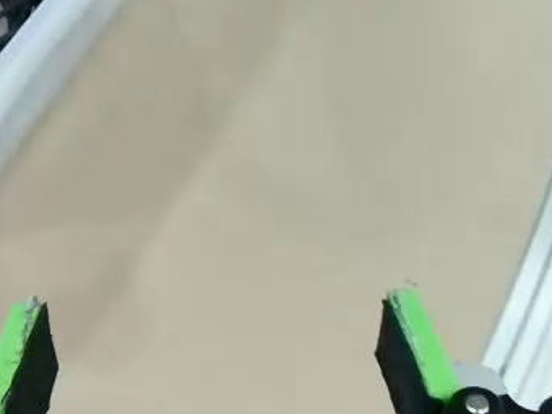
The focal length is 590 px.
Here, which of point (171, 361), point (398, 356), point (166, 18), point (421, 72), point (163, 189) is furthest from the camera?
point (421, 72)

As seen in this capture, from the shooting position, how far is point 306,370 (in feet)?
1.195

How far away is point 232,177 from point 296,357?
124mm

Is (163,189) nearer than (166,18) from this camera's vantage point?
Yes

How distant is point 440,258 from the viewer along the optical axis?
0.399 meters

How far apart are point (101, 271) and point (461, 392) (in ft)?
0.948

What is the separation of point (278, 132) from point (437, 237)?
133 mm

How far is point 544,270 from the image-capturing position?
0.576m

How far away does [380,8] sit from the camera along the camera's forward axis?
44.1cm

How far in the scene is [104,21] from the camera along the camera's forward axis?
1.271 feet

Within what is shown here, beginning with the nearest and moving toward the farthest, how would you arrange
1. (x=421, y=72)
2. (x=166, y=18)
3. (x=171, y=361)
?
(x=171, y=361), (x=166, y=18), (x=421, y=72)

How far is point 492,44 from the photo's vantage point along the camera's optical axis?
1.487 ft

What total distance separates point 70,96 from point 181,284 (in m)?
0.149

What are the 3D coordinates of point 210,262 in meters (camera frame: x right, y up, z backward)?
(-0.041, -0.035, -0.370)

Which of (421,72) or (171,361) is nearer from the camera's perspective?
(171,361)

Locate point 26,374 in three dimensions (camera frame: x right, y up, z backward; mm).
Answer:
(-52, -36, -114)

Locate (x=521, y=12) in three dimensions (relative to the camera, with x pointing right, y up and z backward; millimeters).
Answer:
(221, 167, -470)

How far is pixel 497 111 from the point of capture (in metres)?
0.438

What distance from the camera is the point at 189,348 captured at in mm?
355

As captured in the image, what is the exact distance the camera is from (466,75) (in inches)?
17.33

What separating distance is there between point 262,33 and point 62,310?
238 millimetres

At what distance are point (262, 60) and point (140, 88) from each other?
8.9 centimetres

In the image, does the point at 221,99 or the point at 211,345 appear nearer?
the point at 211,345
